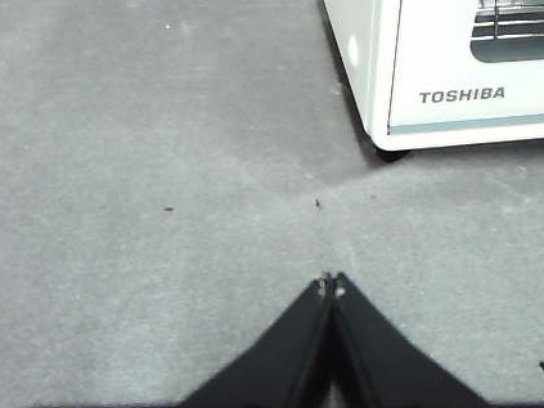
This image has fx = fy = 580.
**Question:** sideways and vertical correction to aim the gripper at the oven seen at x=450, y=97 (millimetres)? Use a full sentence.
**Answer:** To point right at the oven seen at x=450, y=97, I need to shift 55 mm to the right and 10 mm up.

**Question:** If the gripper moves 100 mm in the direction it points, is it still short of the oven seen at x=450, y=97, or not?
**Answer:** yes

